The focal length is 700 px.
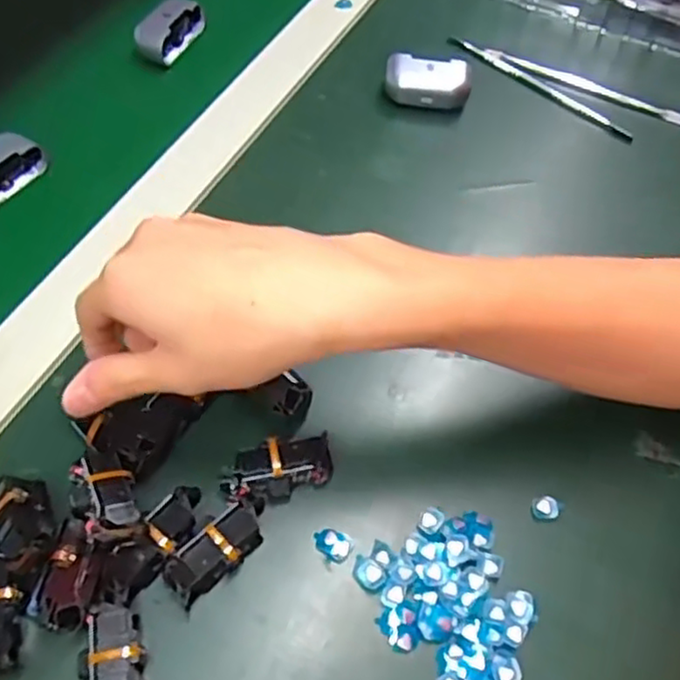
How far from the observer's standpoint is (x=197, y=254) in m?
0.267

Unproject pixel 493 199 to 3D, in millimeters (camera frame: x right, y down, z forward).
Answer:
(101, -92, 457)

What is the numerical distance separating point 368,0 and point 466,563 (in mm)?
446

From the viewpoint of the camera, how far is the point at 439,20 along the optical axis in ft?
1.839

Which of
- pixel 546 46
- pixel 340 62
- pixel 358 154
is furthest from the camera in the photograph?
pixel 546 46

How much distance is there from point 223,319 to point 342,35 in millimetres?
367

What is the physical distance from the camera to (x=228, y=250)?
0.266 metres

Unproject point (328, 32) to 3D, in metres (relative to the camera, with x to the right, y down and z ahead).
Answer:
(-0.009, -0.239, 0.540)

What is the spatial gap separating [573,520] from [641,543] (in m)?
0.033

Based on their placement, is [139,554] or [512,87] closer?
[139,554]

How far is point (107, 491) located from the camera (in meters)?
0.301

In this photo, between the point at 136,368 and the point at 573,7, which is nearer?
the point at 136,368

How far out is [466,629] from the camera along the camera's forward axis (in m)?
0.307

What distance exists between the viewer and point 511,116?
1.632ft

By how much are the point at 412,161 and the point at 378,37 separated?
0.128 m

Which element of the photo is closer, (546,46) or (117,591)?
(117,591)

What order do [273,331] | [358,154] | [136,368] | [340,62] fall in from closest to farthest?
[273,331], [136,368], [358,154], [340,62]

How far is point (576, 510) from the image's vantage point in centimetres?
36.7

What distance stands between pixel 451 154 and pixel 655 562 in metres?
0.284

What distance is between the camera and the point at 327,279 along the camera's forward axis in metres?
0.259

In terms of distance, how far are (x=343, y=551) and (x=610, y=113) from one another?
1.218 ft

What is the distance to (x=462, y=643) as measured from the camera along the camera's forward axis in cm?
30.3

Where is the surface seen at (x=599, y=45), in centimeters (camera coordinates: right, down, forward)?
(20.9, -23.7, 56.0)
